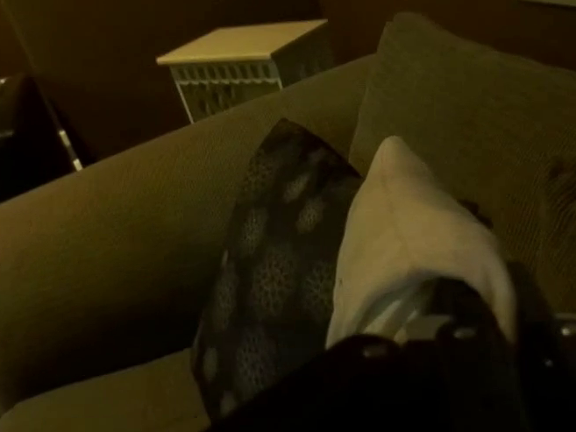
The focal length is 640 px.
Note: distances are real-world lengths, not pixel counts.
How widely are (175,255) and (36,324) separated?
27.1 cm

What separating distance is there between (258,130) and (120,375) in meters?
0.509

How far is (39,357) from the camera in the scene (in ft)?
4.013

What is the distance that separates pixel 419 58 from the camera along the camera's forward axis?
93.7 cm

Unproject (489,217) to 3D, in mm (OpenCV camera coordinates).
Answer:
(213, 2, 660)

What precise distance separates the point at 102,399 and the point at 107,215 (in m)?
0.330

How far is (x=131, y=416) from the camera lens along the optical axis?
1.038m

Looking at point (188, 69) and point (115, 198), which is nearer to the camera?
point (115, 198)

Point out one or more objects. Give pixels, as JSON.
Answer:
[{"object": "pillow", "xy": [408, 220]}]

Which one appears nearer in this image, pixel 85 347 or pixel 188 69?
pixel 85 347

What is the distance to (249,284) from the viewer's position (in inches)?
35.75

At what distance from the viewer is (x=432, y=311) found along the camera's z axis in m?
0.136

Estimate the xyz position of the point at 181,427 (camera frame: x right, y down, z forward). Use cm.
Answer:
(-15.6, 31.6, 98.0)

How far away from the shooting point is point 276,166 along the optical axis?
1.020 m

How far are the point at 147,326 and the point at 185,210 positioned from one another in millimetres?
226

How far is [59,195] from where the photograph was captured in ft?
4.228

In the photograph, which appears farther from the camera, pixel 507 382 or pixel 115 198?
pixel 115 198

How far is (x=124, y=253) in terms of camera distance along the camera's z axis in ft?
3.952
